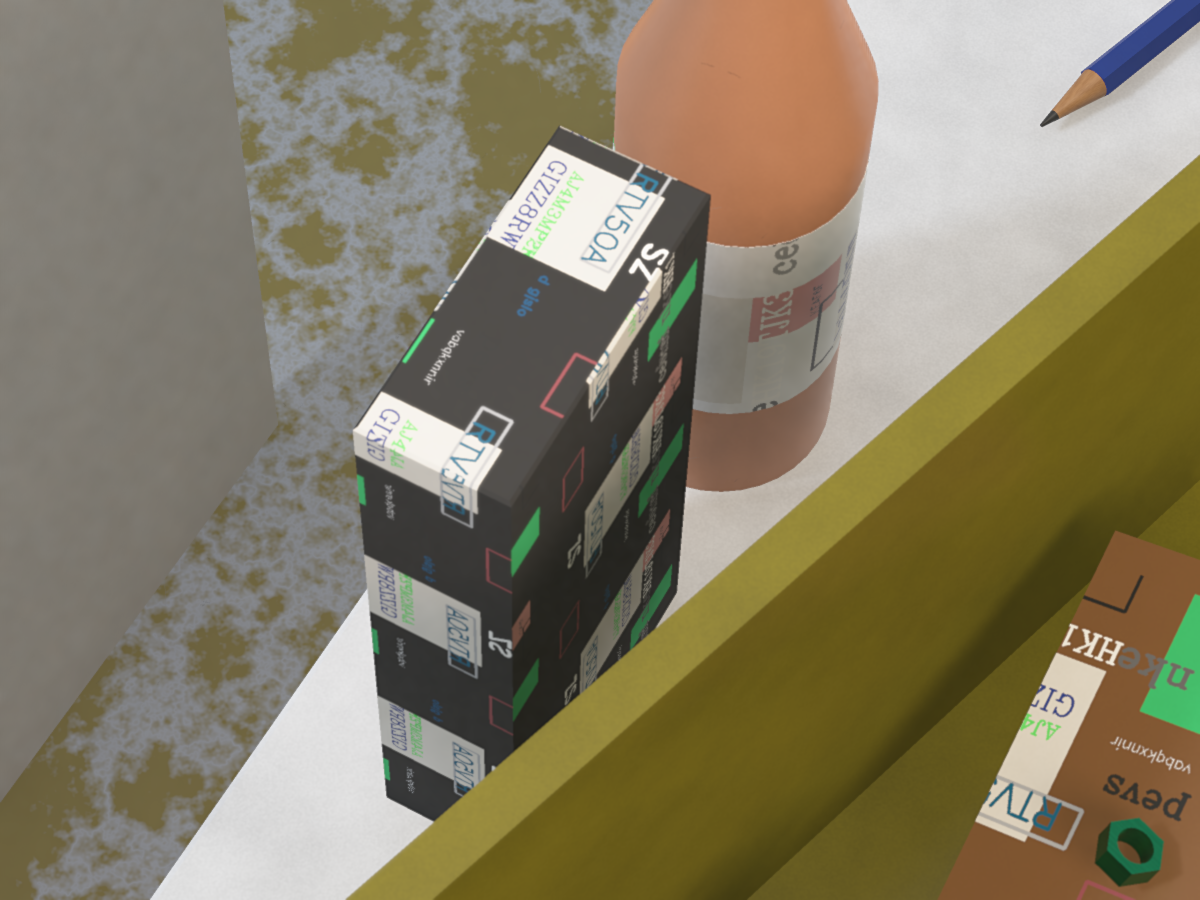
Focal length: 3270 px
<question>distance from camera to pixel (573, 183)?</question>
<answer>0.681 m</answer>
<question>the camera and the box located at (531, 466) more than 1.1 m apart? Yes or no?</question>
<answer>no</answer>
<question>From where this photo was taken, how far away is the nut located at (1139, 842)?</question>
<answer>0.724 m</answer>
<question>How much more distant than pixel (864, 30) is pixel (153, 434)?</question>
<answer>0.695 m</answer>
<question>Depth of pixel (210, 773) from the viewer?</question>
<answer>1.677 m</answer>
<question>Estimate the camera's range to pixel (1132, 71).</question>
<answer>0.915 m</answer>
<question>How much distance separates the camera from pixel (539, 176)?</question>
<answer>0.681 m</answer>
